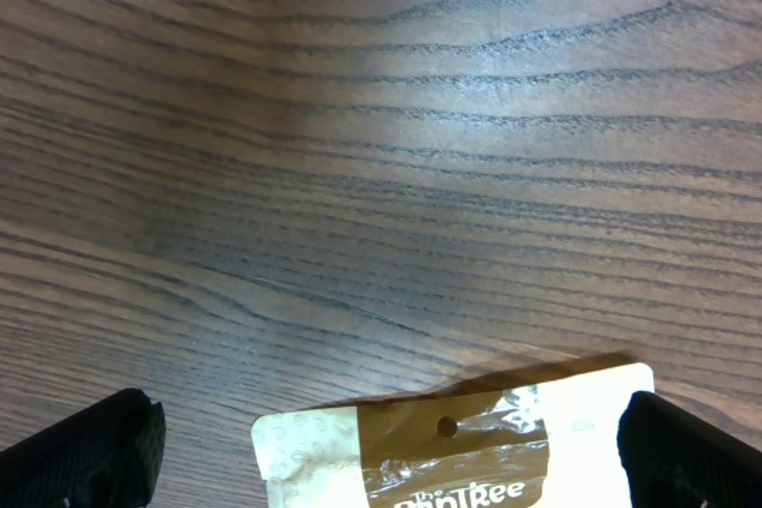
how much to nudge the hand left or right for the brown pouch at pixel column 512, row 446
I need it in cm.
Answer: 5.2 centimetres to the right.
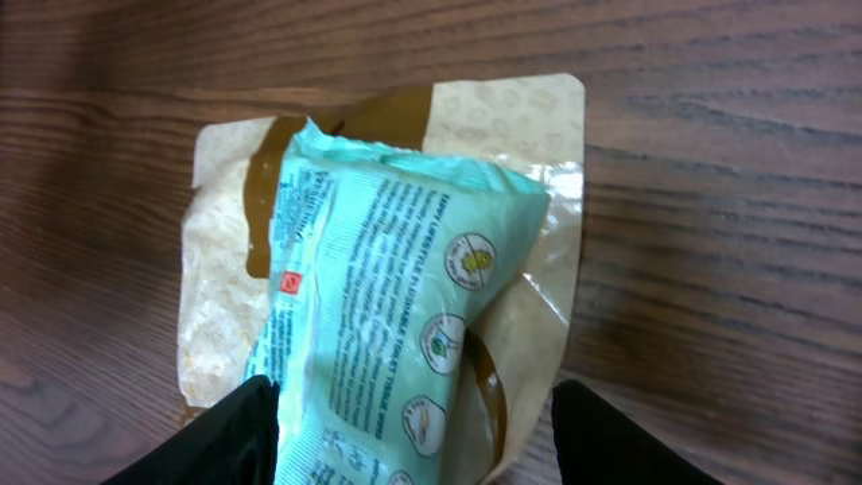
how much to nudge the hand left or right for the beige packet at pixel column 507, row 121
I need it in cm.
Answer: 2.3 centimetres to the right.
